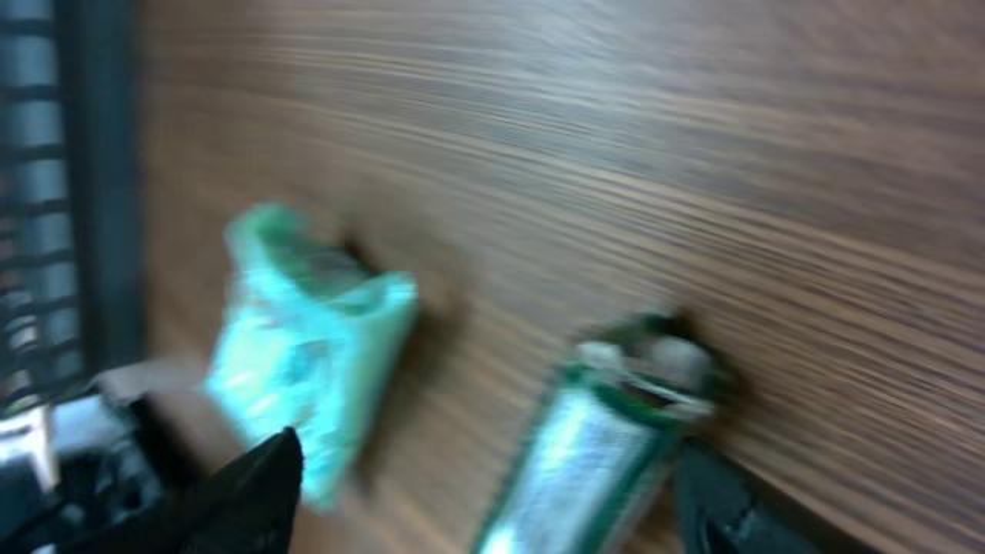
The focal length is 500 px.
Q1. How far does the TCP still need to travel forward to reach the level of the green packet seen at x=319, y=316, in cm?
A1. 6.6 centimetres.

Q2. Should the hand be moved left or right to match up with the green packet seen at x=319, y=316?
A2. Left.

